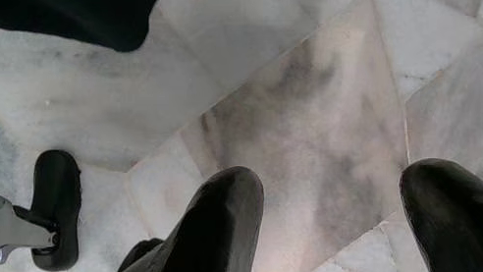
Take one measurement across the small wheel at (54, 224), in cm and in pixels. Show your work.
True size ≈ 18.7 cm
Edges: (52, 270), (59, 150)
Apparent size = sqrt((59 - 52)^2 + (270 - 150)^2) = 120 px
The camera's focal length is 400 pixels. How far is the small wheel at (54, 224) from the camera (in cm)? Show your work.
Depth = focal length * true size / apparent size = 400 * 18.7 / 120 = 62.3 cm
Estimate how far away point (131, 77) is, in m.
0.626
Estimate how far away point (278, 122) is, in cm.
64.0
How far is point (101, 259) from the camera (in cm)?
64.4
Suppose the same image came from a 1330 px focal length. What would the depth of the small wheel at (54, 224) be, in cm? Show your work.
Depth = focal length * true size / apparent size = 1330 * 18.7 / 120 = 207.3 cm
